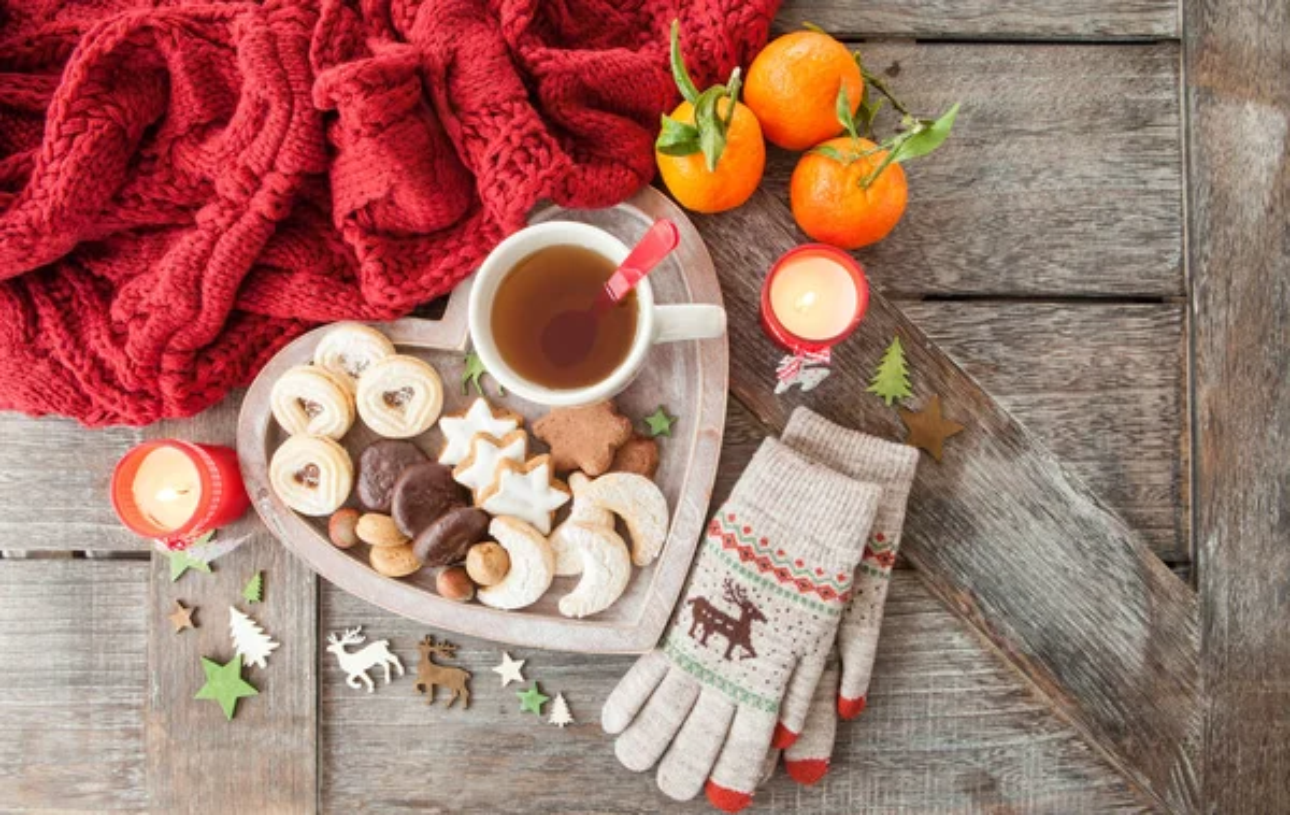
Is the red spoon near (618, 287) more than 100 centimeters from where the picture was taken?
no
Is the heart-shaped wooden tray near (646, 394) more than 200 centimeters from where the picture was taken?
no
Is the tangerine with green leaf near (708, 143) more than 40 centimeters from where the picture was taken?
yes
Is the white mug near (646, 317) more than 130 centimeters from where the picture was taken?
no
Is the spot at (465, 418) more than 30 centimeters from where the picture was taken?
yes
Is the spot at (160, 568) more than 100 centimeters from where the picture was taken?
no
